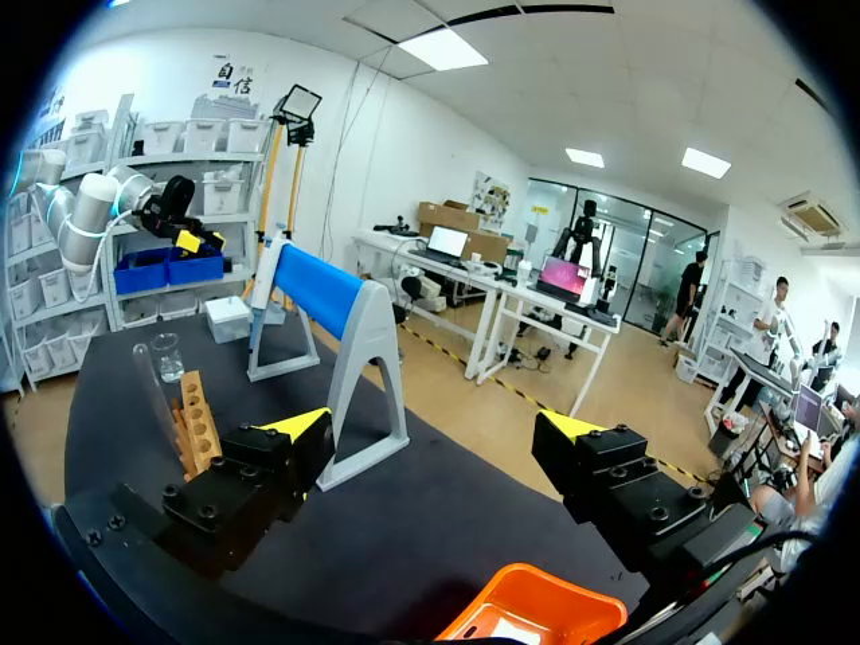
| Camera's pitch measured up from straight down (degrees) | 67 |
